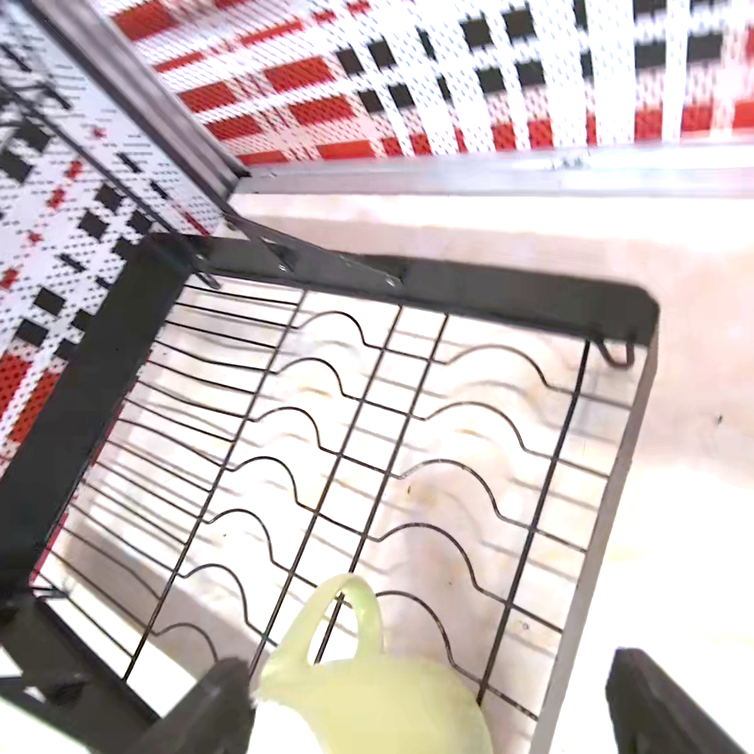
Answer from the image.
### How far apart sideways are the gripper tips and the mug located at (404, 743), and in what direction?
Left by 0.3 in

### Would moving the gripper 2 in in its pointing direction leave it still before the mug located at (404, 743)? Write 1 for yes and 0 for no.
0

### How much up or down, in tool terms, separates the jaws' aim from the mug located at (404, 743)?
Down by 3.0 in

